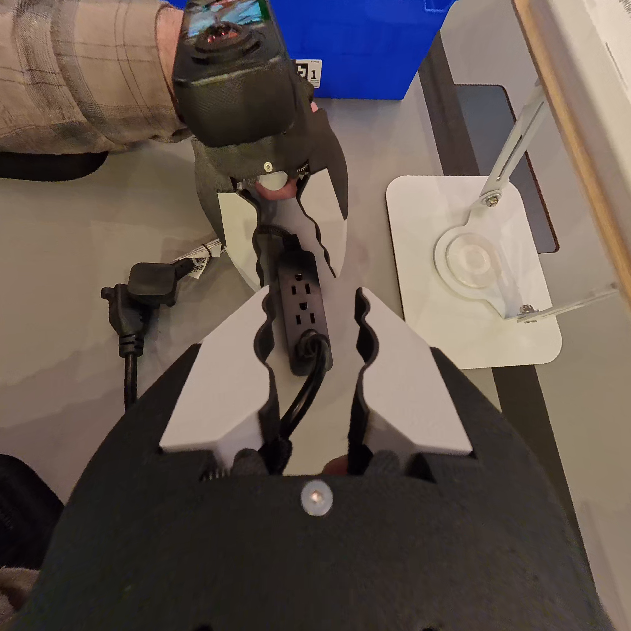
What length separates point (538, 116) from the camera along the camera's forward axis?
0.669 feet

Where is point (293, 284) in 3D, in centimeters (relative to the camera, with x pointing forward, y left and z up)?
(24.9, 2.1, 3.0)

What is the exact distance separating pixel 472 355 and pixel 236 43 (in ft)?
0.949

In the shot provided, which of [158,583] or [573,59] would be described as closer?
[158,583]

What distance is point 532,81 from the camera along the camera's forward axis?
376 mm

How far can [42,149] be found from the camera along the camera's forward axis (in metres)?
0.251

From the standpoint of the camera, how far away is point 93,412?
0.757ft

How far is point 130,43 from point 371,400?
0.290m

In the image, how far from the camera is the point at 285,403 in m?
0.246

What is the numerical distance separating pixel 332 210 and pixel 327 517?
0.195m

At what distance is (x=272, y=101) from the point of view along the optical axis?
0.095 metres

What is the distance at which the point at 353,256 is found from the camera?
0.289 meters

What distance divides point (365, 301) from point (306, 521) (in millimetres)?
87

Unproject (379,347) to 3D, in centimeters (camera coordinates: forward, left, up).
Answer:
(9.2, -2.2, -1.1)

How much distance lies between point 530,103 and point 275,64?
21.0 cm

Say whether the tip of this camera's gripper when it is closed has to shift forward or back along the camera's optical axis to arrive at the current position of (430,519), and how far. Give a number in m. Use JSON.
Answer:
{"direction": "back", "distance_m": 0.106}

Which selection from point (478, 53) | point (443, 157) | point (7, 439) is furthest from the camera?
point (478, 53)

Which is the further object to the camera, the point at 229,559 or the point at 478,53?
the point at 478,53

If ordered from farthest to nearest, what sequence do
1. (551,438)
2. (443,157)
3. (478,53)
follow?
1. (478,53)
2. (443,157)
3. (551,438)

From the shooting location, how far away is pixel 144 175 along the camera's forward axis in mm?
291

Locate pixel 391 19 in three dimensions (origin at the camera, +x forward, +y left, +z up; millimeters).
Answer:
(258, -75, 288)

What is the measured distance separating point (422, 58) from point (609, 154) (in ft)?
0.910

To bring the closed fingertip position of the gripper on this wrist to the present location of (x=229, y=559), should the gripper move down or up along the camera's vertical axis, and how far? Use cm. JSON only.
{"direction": "down", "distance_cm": 5.3}

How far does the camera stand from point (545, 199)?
32.9 centimetres

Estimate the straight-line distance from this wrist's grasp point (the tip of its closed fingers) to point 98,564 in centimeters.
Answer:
12.8

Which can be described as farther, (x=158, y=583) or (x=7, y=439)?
(x=7, y=439)

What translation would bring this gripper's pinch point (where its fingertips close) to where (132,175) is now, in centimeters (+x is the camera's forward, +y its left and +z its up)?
(13.7, 20.1, 13.8)
